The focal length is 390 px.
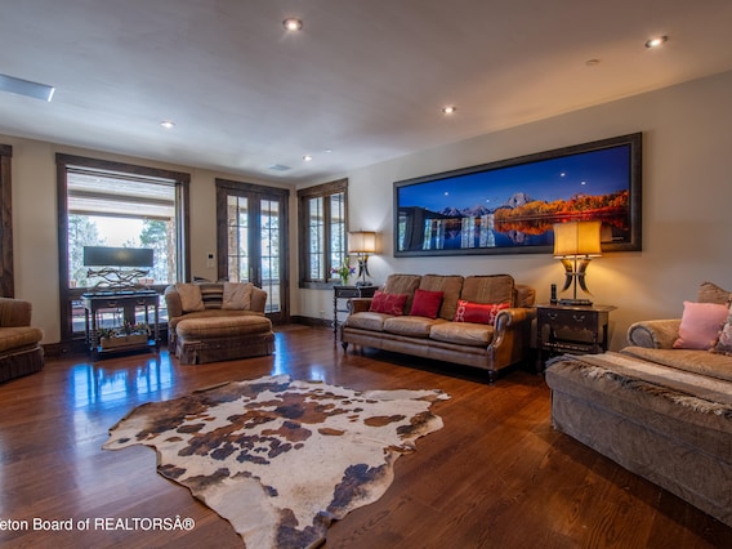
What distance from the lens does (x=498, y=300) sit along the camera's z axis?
420cm

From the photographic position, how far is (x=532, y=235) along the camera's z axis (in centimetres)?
433

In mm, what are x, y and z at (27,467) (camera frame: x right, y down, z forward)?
(-1879, 1070, 2080)

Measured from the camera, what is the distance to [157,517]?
1.70m

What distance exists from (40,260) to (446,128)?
17.1 ft

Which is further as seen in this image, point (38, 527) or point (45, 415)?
point (45, 415)

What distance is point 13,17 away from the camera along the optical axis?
2.33 metres

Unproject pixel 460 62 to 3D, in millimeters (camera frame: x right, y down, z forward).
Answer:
(732, -1644, 3019)

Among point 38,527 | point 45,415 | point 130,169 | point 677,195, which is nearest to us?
point 38,527

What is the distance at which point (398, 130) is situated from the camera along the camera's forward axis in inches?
180

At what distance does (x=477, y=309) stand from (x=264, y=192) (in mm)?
4487

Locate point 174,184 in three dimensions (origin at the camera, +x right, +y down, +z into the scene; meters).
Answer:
(-2.99, -1.40, 5.93)

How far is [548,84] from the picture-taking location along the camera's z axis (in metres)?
3.44

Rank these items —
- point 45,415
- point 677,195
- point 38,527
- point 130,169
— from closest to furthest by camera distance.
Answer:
1. point 38,527
2. point 45,415
3. point 677,195
4. point 130,169

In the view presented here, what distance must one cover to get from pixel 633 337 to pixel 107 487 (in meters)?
3.62

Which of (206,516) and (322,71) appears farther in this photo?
(322,71)

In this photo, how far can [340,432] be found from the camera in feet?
8.36

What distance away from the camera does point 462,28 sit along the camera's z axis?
2.59 metres

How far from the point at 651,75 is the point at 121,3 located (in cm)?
398

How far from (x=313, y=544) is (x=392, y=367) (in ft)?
9.00

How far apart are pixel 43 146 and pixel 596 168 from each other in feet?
20.9

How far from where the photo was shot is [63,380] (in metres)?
3.71

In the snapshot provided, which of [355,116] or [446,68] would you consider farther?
[355,116]
